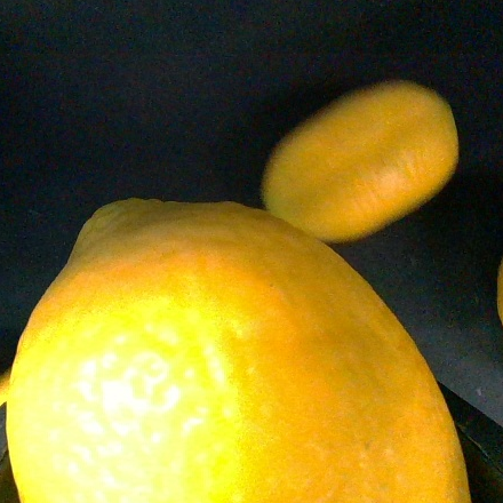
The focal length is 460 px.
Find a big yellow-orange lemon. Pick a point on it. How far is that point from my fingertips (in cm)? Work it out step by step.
Where the fingertips would meet: pixel (232, 375), depth ≈ 10.0 cm
Big yellow-orange lemon: pixel (217, 386), depth ≈ 5.6 cm
Ahead = object depth - fingertip depth = 5.6 - 10.0 = -4.4 cm
Right of the fingertips ≈ -0.5 cm
Down from the fingertips ≈ -0.9 cm
Straight-line distance = sqrt(ahead^2 + right^2 + down^2) = sqrt((-4.4)^2 + (-0.5)^2 + (-0.9)^2) = 4.5 cm
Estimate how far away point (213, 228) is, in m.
0.066
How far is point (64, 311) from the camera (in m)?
0.063
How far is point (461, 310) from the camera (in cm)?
19.7
